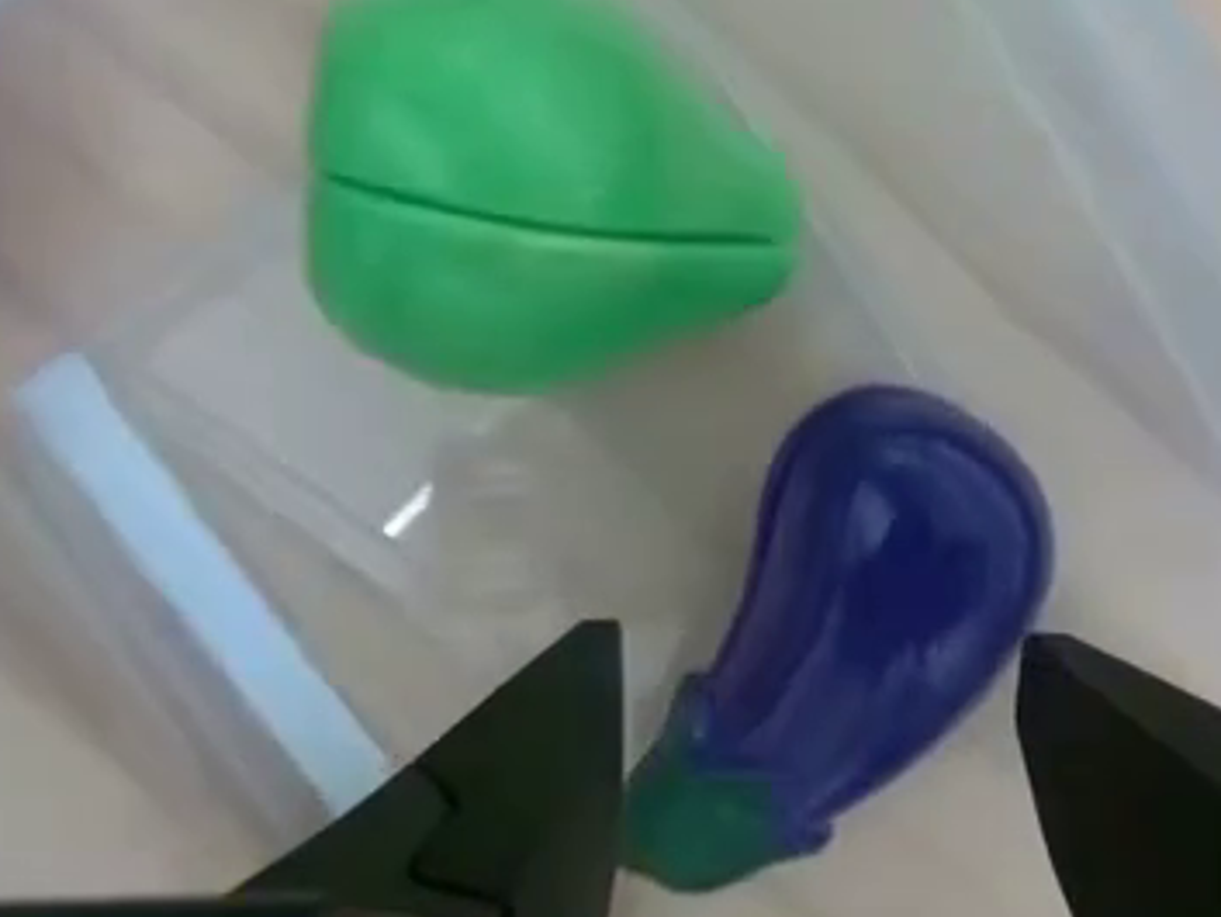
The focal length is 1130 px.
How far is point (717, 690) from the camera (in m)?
0.14
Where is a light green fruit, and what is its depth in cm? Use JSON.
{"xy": [544, 167], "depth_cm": 12.2}
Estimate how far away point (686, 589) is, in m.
0.18
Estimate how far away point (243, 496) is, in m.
0.17
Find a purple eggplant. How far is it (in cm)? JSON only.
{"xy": [873, 634], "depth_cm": 13.4}
